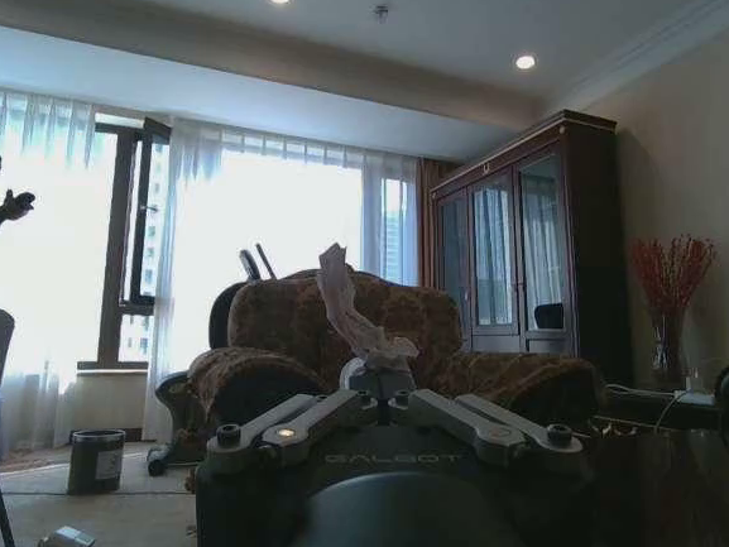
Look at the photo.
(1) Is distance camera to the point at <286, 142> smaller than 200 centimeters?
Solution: No.
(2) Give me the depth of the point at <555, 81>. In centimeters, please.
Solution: About 324.1 centimeters.
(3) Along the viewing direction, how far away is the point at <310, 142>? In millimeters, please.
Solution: About 3867 millimeters.
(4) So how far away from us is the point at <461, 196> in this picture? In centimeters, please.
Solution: About 364.7 centimeters.
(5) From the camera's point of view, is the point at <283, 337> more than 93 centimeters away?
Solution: Yes.
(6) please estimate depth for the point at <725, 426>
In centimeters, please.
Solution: About 147.6 centimeters.
